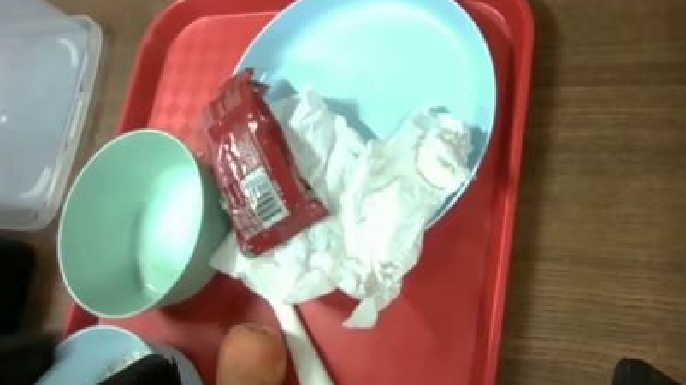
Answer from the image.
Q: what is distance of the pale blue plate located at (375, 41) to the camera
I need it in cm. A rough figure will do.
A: 36 cm.
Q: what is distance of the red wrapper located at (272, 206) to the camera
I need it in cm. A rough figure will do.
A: 32 cm.
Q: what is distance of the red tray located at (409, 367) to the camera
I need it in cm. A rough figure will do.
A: 30 cm.
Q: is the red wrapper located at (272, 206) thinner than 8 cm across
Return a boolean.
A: True
